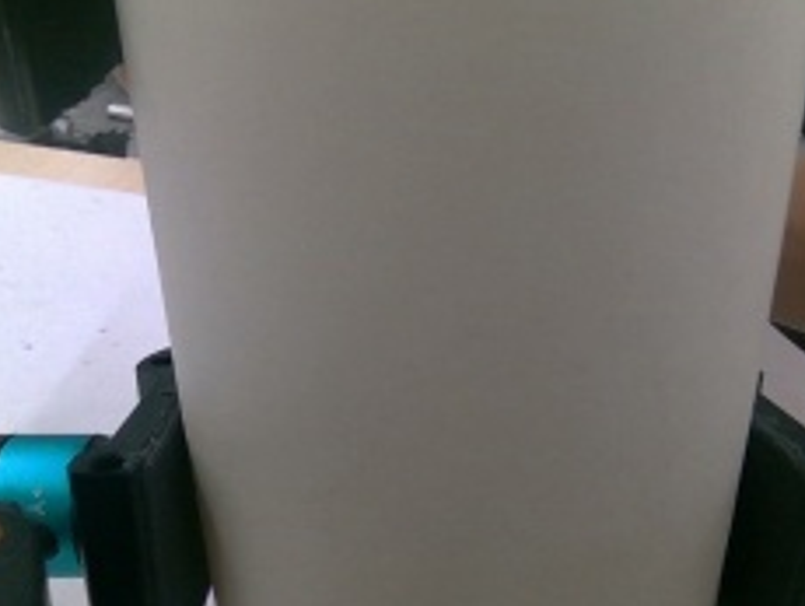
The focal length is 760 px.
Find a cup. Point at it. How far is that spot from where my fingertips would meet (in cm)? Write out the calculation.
Where the fingertips would meet: at (440, 431), depth ≈ 11.2 cm
Cup: at (453, 320), depth ≈ 6.1 cm
Ahead = object depth - fingertip depth = 6.1 - 11.2 = -5.1 cm
Right of the fingertips ≈ -0.4 cm
Down from the fingertips ≈ -1.2 cm
Straight-line distance = √(ahead² + right² + down²) = √((-5.1)² + (-0.4)² + (-1.2)²) = 5.3 cm
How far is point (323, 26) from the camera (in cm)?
5.4
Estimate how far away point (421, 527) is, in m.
0.068
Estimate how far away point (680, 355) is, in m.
0.066
